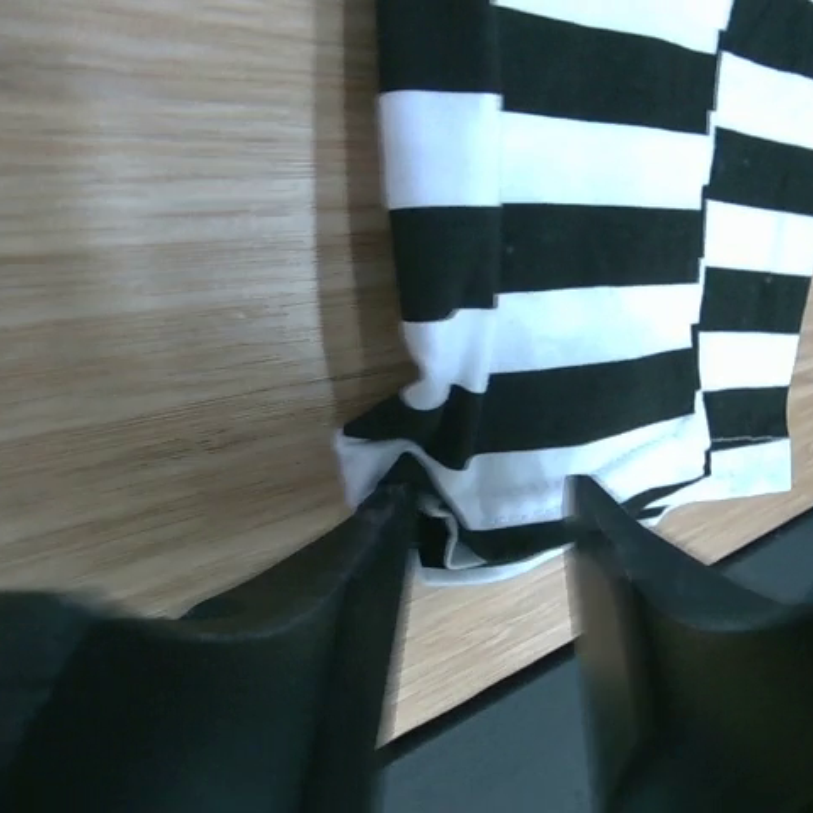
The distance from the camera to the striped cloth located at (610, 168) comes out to 5.8in.
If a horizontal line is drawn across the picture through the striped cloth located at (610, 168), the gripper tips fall below it.
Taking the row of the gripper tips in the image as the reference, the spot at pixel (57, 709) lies below it.
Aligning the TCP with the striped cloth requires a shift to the right.
